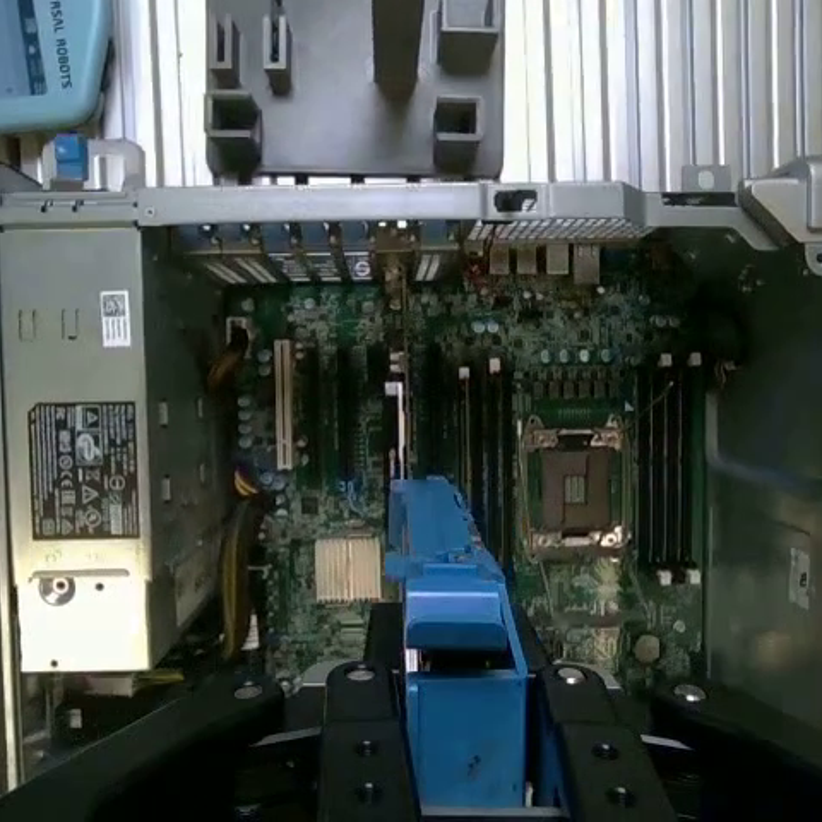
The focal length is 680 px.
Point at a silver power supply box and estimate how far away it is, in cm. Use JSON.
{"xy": [108, 333], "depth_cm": 31.1}
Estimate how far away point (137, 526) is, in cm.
31.6
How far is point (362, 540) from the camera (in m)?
0.46
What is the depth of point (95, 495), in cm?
31.4
